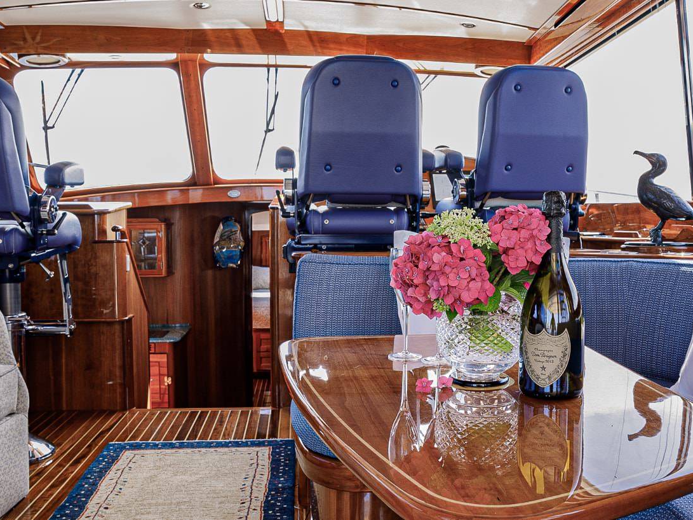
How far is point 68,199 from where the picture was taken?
441cm

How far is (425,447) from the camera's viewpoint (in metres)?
0.73

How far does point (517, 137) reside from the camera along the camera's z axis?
2289 mm

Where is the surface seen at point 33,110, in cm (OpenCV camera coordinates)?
(-210, -101, 418)

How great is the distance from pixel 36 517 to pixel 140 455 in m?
0.47

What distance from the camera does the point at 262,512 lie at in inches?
71.1

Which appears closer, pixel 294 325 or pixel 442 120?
pixel 294 325

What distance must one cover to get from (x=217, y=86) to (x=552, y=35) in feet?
7.65

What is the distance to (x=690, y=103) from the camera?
106 inches

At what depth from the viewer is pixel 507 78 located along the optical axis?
226 centimetres

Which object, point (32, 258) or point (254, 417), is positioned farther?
point (254, 417)

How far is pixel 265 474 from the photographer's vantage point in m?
2.07

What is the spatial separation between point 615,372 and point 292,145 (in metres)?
3.78

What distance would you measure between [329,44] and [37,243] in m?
2.55

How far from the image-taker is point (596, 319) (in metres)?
1.82

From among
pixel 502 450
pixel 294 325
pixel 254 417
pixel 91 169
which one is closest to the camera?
pixel 502 450

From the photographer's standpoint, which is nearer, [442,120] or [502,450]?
[502,450]

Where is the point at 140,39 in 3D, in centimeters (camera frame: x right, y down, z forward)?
(-132, -141, 392)

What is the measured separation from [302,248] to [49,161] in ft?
9.05

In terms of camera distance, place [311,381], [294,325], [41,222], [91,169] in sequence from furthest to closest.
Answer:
[91,169] > [41,222] > [294,325] > [311,381]

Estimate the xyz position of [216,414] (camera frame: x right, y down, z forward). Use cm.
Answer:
(-59, 70, 276)

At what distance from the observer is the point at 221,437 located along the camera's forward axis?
2446mm

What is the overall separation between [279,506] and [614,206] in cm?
241
